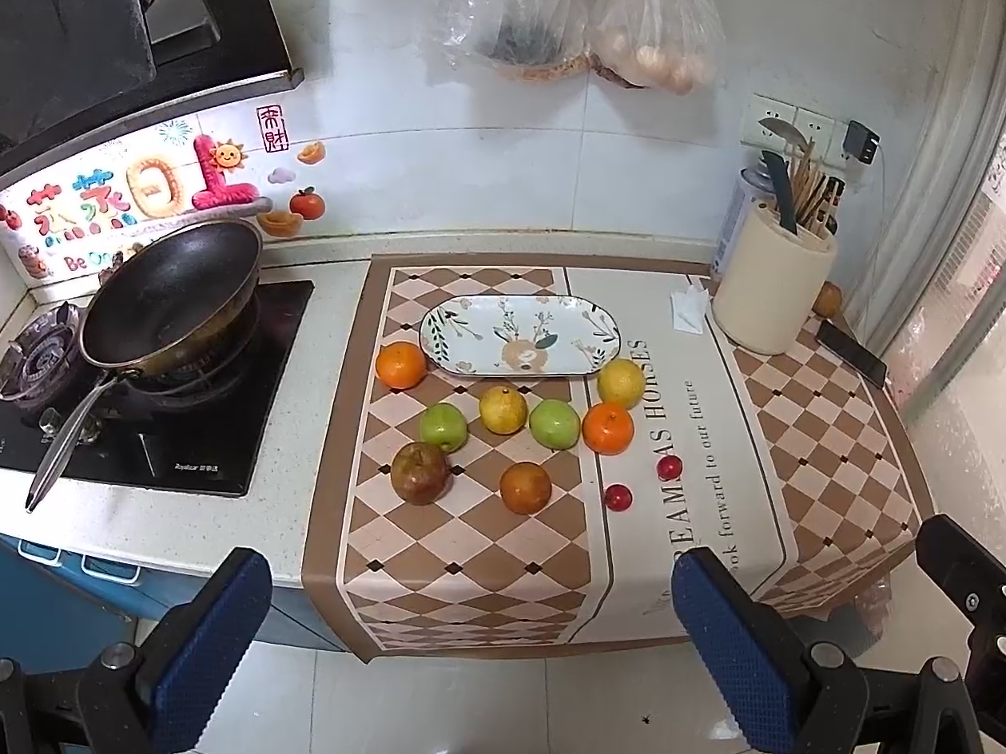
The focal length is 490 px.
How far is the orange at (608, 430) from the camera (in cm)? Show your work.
True size ≈ 6.2 cm
Edge pixels: (608, 402), (608, 454)
Apparent size = 454 − 402 = 52 px
Depth = focal length × true size / apparent size = 490 × 6.2 / 52 = 58.4 cm
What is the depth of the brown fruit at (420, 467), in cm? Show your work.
True size ≈ 6.7 cm
Edge pixels: (420, 442), (420, 505)
Apparent size = 505 − 442 = 63 px
Depth = focal length × true size / apparent size = 490 × 6.7 / 63 = 52.1 cm
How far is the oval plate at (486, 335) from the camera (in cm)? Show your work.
True size ≈ 28.0 cm
Edge pixels: (419, 335), (620, 335)
Apparent size = 620 − 419 = 201 px
Depth = focal length × true size / apparent size = 490 × 28.0 / 201 = 68.3 cm
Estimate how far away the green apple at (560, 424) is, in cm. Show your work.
True size ≈ 5.9 cm
Edge pixels: (529, 424), (580, 424)
Apparent size = 580 − 529 = 51 px
Depth = focal length × true size / apparent size = 490 × 5.9 / 51 = 56.7 cm
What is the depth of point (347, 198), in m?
0.734
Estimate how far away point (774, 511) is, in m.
0.513
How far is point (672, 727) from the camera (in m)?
0.976
